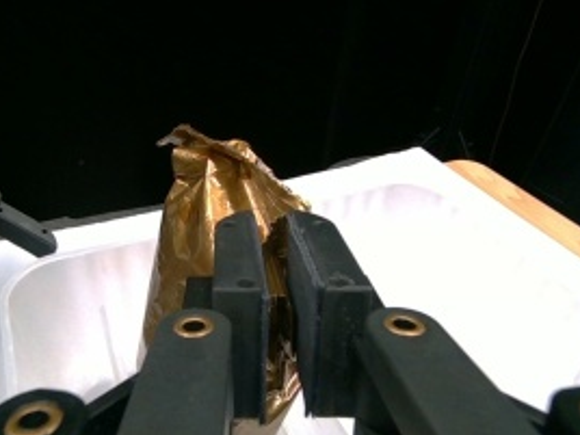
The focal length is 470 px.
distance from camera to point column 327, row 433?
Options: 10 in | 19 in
10 in
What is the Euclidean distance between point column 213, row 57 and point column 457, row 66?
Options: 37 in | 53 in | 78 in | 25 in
25 in
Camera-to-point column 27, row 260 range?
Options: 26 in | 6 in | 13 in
13 in
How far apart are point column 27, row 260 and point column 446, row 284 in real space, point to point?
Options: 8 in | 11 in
11 in
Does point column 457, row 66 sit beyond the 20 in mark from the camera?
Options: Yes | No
Yes
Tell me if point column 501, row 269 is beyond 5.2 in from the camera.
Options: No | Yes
Yes
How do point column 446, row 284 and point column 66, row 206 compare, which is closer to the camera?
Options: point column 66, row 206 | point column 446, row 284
point column 446, row 284
